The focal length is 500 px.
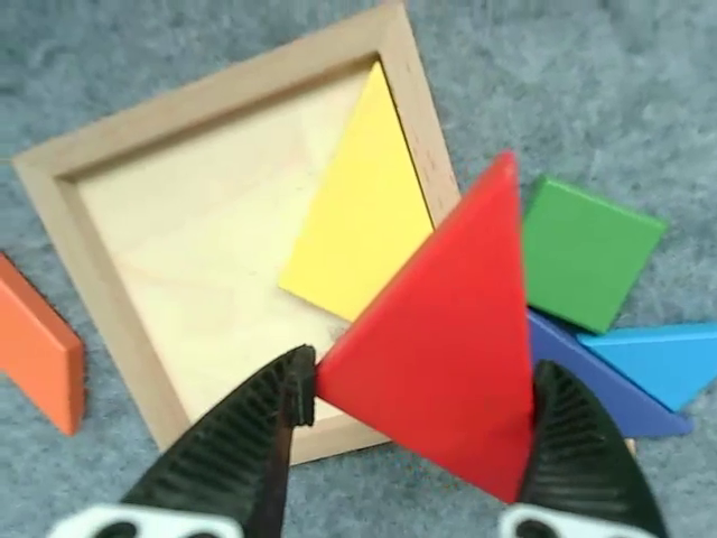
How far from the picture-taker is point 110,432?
0.185 meters

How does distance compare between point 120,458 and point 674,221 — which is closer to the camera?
point 674,221

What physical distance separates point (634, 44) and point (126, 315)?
0.168 m

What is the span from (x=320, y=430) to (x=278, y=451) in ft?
0.241

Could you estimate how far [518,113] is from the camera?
0.453 feet

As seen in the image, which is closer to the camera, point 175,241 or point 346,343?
point 346,343

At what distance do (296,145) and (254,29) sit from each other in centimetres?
3.3

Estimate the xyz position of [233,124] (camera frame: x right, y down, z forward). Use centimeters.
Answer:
(-3.9, -4.1, 14.4)

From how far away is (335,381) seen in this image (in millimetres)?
116

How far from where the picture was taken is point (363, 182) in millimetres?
139

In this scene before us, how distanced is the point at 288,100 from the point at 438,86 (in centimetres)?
4.2

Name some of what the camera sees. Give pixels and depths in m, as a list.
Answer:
- yellow triangle (359, 219): 0.142 m
- green square (588, 252): 0.137 m
- square wooden tray (113, 325): 0.167 m
- red triangle (443, 349): 0.107 m

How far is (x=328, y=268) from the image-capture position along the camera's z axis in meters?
0.147

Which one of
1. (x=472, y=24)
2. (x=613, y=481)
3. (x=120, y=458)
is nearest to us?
(x=613, y=481)

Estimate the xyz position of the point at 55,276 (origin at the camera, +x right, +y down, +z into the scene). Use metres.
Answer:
(-0.106, 0.002, 0.170)

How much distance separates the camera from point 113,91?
0.494 ft

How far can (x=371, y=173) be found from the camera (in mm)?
138

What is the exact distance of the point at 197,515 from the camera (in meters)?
0.075
